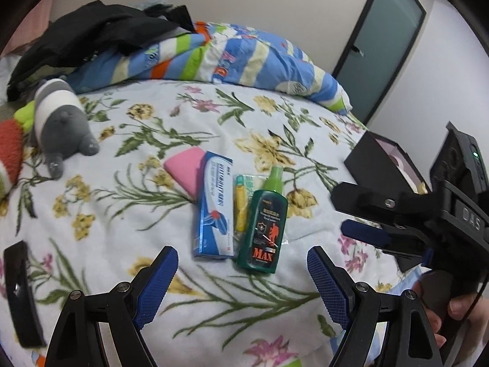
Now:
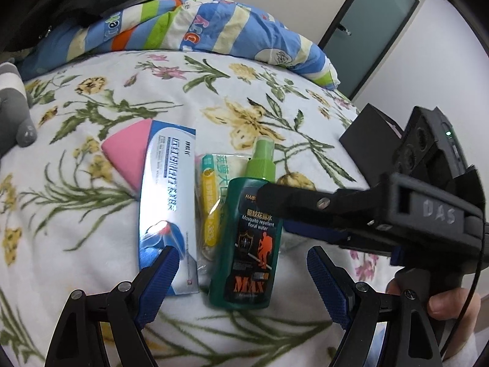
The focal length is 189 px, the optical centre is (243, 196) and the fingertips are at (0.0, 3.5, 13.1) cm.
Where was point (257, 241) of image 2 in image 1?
[269, 228]
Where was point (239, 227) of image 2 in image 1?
[258, 218]
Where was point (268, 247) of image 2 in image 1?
[276, 233]
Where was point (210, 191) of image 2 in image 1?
[241, 198]
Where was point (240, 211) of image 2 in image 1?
[259, 209]
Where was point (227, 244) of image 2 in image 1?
[250, 229]
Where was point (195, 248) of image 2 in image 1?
[232, 229]
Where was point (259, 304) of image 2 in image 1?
[269, 269]
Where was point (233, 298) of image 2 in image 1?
[251, 261]
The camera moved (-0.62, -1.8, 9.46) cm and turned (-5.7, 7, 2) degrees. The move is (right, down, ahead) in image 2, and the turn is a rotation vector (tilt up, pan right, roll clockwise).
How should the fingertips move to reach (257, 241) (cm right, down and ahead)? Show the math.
Match in image 1: (269, 228)
Lens distortion: small
With the camera's turn undone = (269, 228) rotated by (5.7, -7, -2) degrees = (246, 208)
Disparity in y = 208 - 241 = -33 px
Pixels from centre = 208 - 196 = 12 px
Depth = (focal length * move down - pixels from centre * move ahead) / disparity = (189 * (-1.8) - 12 * 9.46) / (-33) = (-340.2 - 113.52) / (-33) = -453.72 / (-33) = 13.7 cm
Right of the camera = (x - centre x) * depth / focal length = (257 - 243) * 13.7 / 189 = 1.0 cm
Down from the camera = (y - centre y) * depth / focal length = (241 - 196) * 13.7 / 189 = 3.3 cm
From the fingertips = (right, down, depth) - fingertips = (1.0, 3.3, 13.7) - (0.0, 3.5, 13.1) = (1.0, -0.2, 0.6) cm
Between the fingers? maybe
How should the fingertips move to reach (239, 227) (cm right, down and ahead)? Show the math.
Match in image 1: (258, 218)
Lens distortion: small
With the camera's turn undone = (258, 218) rotated by (5.7, -7, -2) degrees = (235, 199)
Disparity in y = 199 - 227 = -28 px
Pixels from centre = 199 - 196 = 3 px
Depth = (focal length * move down - pixels from centre * move ahead) / disparity = (189 * (-1.8) - 3 * 9.46) / (-28) = (-340.2 - 28.38) / (-28) = -368.58 / (-28) = 13.2 cm
Right of the camera = (x - centre x) * depth / focal length = (239 - 243) * 13.2 / 189 = -0.3 cm
Down from the camera = (y - centre y) * depth / focal length = (227 - 196) * 13.2 / 189 = 2.2 cm
From the fingertips = (right, down, depth) - fingertips = (-0.3, 2.2, 13.2) - (0.0, 3.5, 13.1) = (-0.3, -1.3, 0.1) cm
Between the fingers? maybe
